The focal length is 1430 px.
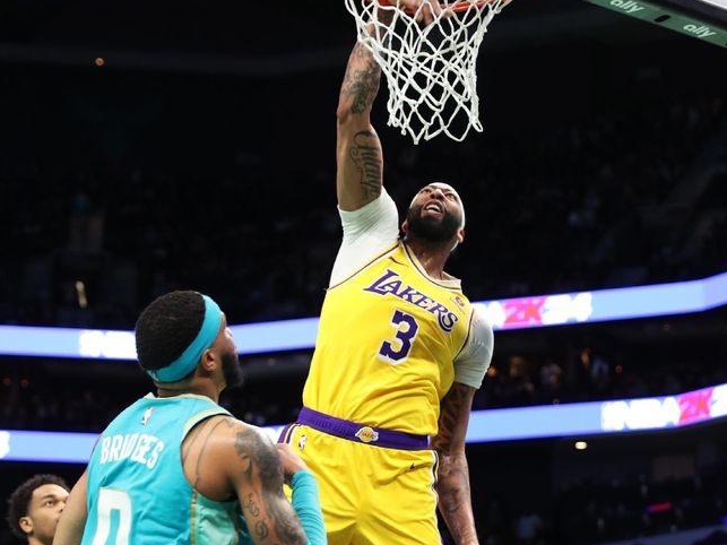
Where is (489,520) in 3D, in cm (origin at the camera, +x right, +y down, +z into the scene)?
(207, 410, 2356)

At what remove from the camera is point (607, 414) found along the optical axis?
23.4m

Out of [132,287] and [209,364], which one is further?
[132,287]

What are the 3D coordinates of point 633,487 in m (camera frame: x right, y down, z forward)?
(4.20, 3.35, 22.14)

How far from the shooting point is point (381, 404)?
572 centimetres

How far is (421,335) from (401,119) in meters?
0.96

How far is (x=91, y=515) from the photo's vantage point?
3919 millimetres

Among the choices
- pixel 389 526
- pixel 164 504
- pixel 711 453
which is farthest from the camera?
pixel 711 453

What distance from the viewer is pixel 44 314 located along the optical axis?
26166mm

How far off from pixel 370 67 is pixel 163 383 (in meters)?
2.32

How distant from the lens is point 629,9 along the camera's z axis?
5313mm

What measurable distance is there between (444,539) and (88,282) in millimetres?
10329

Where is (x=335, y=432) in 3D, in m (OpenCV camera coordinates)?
(-0.11, 0.64, 5.70)

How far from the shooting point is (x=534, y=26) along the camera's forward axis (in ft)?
97.5

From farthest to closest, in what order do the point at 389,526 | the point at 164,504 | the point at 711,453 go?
1. the point at 711,453
2. the point at 389,526
3. the point at 164,504

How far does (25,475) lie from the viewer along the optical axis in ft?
91.7

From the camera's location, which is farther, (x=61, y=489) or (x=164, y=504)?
(x=61, y=489)

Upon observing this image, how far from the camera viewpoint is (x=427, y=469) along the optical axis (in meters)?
5.81

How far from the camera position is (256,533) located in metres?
3.75

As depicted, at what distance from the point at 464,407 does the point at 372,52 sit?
5.13ft

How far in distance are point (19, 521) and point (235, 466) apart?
9.72 feet

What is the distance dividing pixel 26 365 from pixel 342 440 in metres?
23.1

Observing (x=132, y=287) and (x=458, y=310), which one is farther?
(x=132, y=287)
